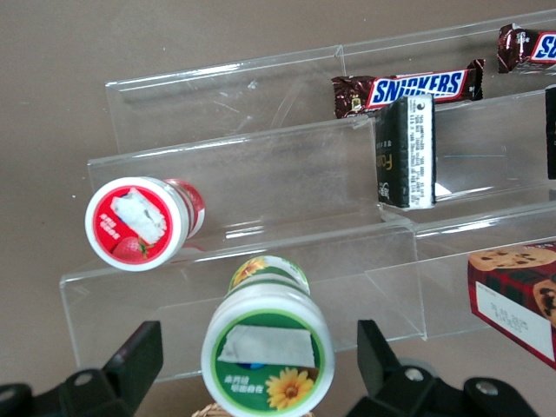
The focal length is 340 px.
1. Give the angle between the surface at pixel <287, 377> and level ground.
around 1 deg
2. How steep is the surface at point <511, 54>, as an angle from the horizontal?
around 52 deg
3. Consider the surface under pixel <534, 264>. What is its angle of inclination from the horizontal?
around 88 deg
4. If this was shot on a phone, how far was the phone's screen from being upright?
around 85 deg
